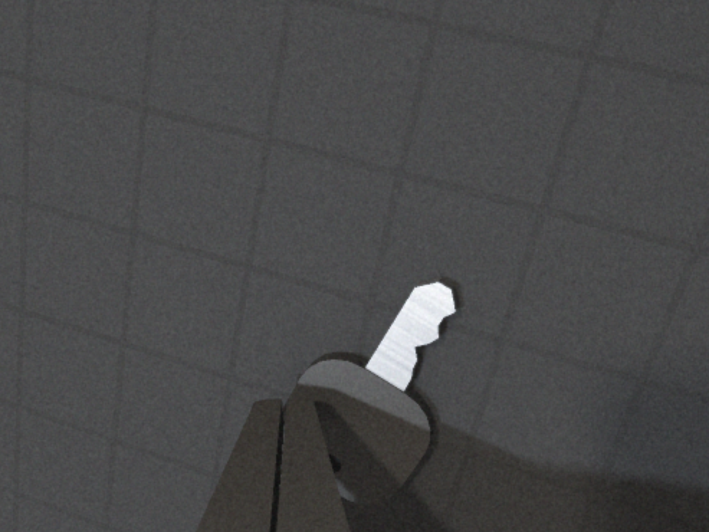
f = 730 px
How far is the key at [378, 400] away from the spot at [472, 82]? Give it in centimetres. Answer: Straight line: 5.7 centimetres.
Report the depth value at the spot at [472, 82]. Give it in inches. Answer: Estimated at 4.5 inches.
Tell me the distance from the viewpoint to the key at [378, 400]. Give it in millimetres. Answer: 132 millimetres, roughly.
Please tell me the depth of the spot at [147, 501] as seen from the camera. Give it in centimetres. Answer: 15.7 centimetres.
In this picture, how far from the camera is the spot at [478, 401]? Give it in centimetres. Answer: Roughly 13.1 centimetres.
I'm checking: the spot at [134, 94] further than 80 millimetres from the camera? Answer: yep
